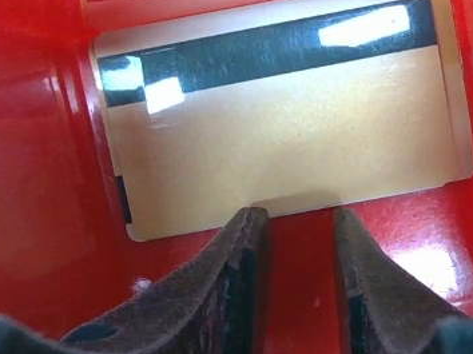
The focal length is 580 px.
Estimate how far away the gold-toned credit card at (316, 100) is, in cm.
15.0
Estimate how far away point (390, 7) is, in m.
0.149
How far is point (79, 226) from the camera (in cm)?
13.2
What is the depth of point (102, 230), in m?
0.143
